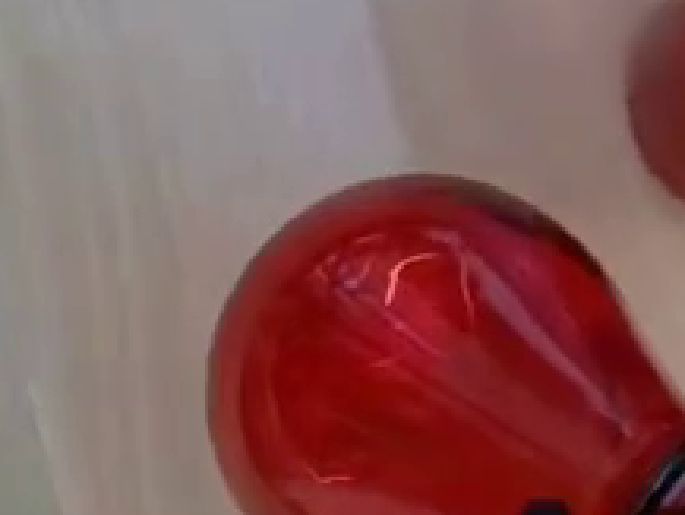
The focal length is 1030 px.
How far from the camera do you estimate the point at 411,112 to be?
21.7 centimetres

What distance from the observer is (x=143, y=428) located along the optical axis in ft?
0.699

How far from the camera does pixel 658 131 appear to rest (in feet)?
0.656

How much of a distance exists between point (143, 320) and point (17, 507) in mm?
75

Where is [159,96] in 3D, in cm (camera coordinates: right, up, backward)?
(-3.5, 3.2, -21.9)

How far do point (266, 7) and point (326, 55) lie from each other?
1.5 cm

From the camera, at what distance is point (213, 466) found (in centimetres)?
21.2

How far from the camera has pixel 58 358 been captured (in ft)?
0.706

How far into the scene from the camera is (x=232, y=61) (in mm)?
219

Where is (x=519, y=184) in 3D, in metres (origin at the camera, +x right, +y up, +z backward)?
(0.038, 0.015, -0.214)

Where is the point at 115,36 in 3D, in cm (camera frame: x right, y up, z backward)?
(-4.4, 4.4, -22.0)

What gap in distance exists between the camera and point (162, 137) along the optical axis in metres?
0.218

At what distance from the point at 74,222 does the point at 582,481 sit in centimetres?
13.8

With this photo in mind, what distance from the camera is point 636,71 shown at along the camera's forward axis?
0.210 metres

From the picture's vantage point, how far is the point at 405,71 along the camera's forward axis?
217 mm
